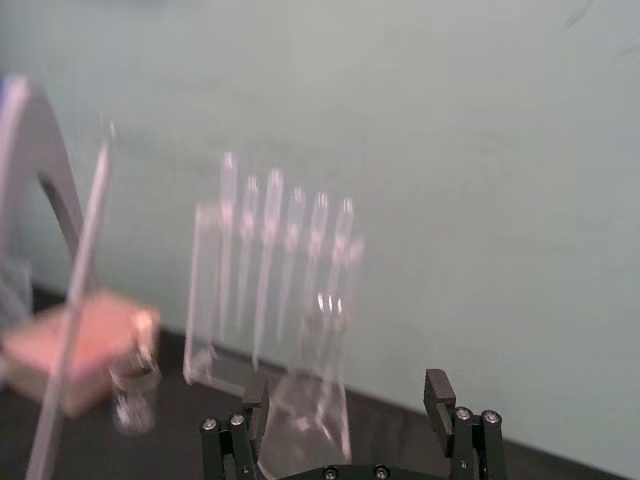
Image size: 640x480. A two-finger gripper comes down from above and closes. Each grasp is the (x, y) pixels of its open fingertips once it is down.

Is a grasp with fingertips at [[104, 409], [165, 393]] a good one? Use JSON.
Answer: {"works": true}

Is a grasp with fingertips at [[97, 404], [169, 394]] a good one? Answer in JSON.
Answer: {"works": true}

